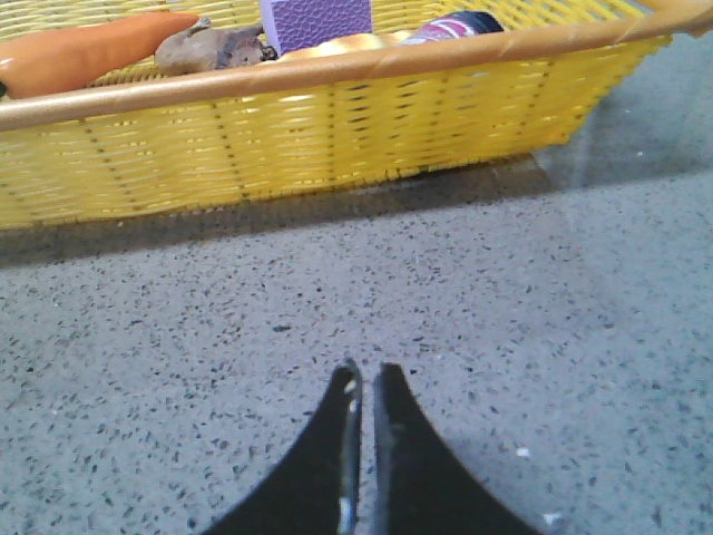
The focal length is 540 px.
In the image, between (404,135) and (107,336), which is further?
(404,135)

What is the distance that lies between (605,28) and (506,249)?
0.085m

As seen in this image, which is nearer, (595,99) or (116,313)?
(116,313)

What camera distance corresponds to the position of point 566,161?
0.267 meters

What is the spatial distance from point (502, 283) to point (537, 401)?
2.06 inches

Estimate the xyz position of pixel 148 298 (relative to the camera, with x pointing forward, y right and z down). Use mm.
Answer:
(210, -81, 16)

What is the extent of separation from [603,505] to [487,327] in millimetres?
64

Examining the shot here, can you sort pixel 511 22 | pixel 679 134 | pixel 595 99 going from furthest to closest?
pixel 511 22
pixel 679 134
pixel 595 99

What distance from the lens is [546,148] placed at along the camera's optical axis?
0.277m

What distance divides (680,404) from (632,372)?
0.015 m

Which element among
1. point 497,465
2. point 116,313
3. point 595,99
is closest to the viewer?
point 497,465

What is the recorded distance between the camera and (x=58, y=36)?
0.352m

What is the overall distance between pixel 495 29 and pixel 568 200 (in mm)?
92

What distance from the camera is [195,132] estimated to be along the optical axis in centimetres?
20.2

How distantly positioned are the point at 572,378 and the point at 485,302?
4.0 cm

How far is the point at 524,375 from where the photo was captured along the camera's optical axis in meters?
0.167

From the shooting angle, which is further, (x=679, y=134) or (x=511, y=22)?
(x=511, y=22)

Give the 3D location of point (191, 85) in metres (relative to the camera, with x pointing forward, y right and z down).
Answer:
(0.185, -0.057, -0.058)

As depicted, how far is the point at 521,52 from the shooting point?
0.189m

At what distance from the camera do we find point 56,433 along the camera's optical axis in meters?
0.164

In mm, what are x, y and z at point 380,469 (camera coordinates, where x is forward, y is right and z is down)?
(78, 3, 30)

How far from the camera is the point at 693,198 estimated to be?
0.768 ft

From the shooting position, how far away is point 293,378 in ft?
0.568
